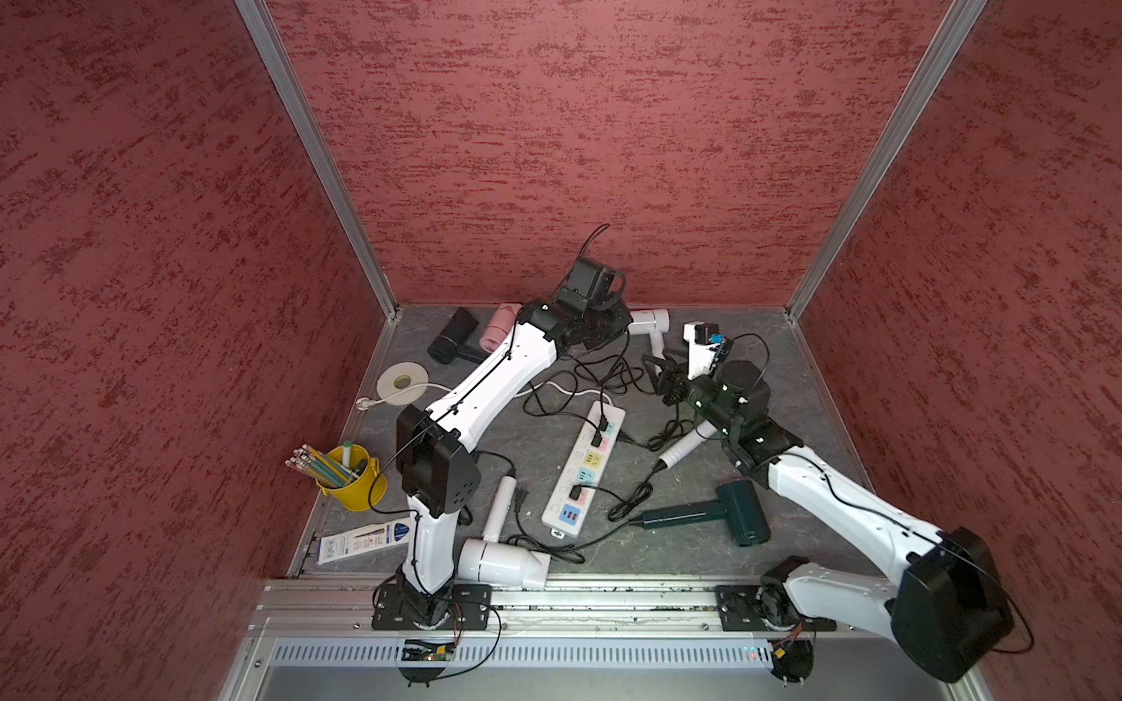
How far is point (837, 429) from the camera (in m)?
1.03
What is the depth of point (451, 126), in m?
0.86
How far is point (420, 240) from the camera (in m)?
1.09
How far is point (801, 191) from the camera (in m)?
0.98
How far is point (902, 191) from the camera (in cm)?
87.2
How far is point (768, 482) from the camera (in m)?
0.58
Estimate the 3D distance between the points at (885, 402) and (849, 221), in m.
0.44
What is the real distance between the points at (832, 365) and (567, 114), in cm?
89.7
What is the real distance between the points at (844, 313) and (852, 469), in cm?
37.6
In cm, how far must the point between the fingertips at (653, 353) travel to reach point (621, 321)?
10.4
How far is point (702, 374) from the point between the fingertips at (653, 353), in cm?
11.4
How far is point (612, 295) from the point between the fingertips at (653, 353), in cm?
14.0
